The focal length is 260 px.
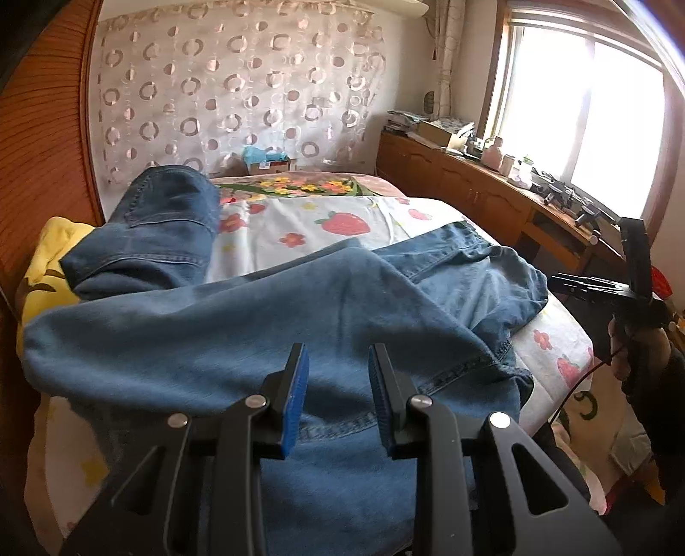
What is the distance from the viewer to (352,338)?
6.92 inches

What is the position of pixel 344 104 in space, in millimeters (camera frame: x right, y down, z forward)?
(26, -1420, 1738)

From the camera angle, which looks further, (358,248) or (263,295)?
(358,248)

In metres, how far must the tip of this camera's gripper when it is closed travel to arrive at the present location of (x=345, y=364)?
0.036

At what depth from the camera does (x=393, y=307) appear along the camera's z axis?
197 millimetres

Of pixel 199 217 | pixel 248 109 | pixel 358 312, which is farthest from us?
pixel 248 109

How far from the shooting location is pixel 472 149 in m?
1.576

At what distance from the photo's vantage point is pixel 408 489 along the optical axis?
103 millimetres

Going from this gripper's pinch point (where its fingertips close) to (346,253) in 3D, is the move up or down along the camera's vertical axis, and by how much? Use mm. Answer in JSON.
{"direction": "up", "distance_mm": 58}

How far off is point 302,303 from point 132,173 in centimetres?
212.8

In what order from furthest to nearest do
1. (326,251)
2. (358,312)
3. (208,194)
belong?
(208,194) > (326,251) > (358,312)

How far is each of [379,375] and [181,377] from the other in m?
0.113

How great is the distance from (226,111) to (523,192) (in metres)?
1.984

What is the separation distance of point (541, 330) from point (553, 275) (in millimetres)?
77

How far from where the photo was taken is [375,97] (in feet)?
5.844

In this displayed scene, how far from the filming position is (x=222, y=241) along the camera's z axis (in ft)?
1.048

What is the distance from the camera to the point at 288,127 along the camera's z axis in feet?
5.708

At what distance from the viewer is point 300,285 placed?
0.180m

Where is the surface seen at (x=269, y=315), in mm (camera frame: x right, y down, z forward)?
(-46, 21, 165)

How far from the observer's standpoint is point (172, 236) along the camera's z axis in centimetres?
23.6

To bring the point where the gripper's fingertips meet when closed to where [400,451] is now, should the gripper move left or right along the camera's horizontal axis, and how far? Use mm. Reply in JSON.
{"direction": "right", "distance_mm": 17}

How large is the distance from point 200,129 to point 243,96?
1.281ft

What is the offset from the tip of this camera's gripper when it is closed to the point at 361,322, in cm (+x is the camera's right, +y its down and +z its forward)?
(1.4, -0.8, 5.3)

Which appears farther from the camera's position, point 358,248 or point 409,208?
point 409,208

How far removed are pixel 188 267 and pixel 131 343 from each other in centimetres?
11.4

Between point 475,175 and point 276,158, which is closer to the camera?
point 475,175

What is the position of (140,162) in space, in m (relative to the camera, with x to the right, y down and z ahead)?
(-1.481, -0.896, 1.365)
